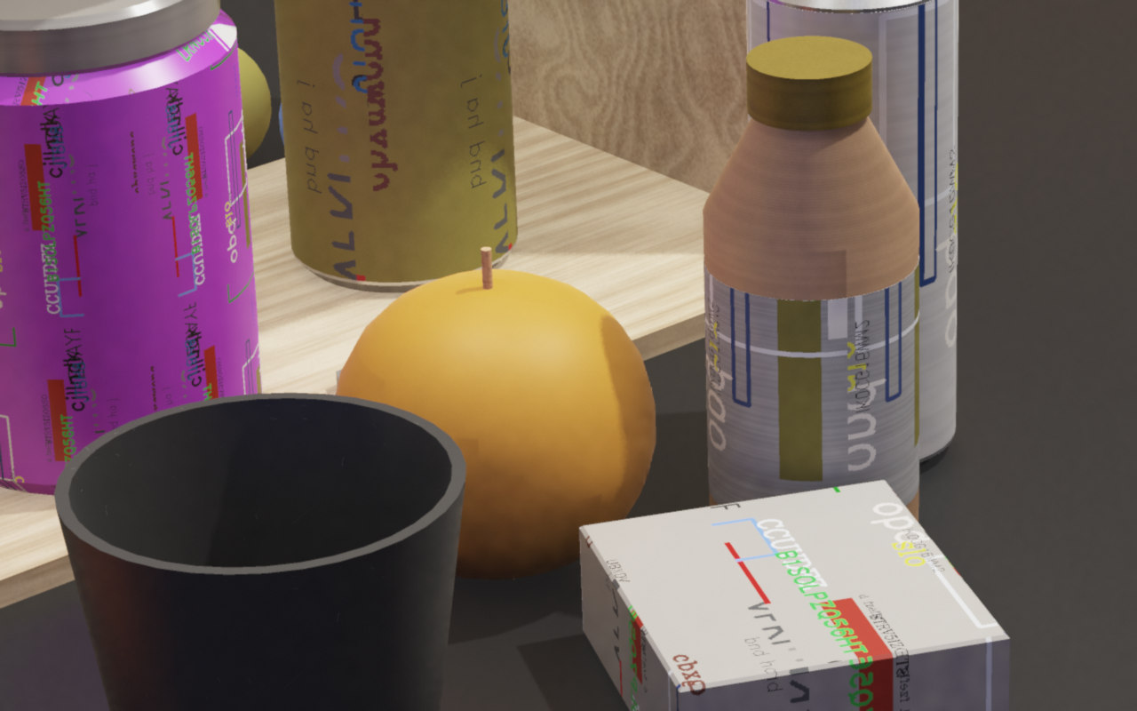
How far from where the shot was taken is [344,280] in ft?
3.67

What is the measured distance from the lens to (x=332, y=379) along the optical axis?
3.501 feet

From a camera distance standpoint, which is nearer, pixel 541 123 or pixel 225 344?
pixel 225 344

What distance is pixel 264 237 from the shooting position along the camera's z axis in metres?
1.16

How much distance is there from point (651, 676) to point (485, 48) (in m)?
0.27

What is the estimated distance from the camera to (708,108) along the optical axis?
1169 mm

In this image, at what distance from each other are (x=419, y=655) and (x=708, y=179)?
38.5cm

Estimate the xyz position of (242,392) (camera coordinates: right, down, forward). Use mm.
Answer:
(-85, 10, 1019)

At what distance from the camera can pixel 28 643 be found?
37.46 inches

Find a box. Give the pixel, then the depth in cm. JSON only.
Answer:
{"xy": [789, 610], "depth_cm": 89.1}

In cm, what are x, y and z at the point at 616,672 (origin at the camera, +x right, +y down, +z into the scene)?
(1.1, 7.4, 91.7)

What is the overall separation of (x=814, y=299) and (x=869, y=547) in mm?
61

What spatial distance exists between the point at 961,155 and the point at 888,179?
28.8cm

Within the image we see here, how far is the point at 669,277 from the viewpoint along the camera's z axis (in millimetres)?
1123

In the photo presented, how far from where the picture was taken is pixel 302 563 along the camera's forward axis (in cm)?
78.9

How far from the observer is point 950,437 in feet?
3.36

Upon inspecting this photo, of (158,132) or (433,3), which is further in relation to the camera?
(433,3)

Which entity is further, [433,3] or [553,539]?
[433,3]
